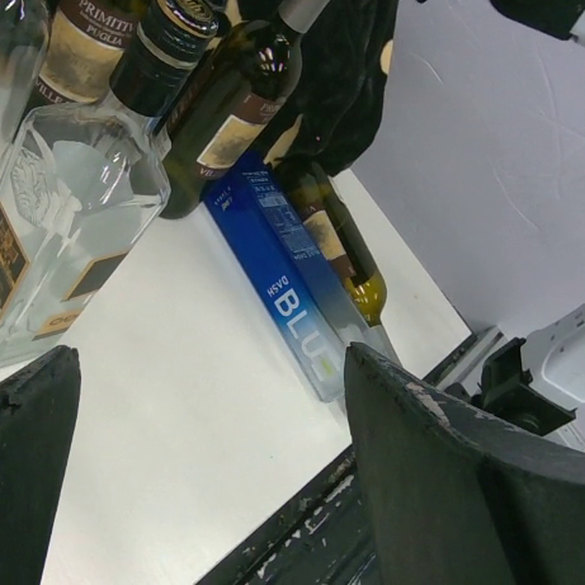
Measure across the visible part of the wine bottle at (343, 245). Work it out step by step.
Actual size ≈ 20.8 cm
Endpoints: (288, 157), (382, 308)
Size in the image = √((382 - 288)² + (308 - 157)²) = 178 px
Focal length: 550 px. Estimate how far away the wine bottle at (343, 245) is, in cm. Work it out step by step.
Distance from the camera = focal length · actual size / size in the image = 550 · 20.8 / 178 = 64.3 cm
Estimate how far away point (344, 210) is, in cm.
62.0
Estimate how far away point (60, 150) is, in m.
0.26
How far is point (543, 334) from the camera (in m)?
0.50
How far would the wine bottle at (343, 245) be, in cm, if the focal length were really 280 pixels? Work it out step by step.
Distance from the camera = focal length · actual size / size in the image = 280 · 20.8 / 178 = 32.7 cm
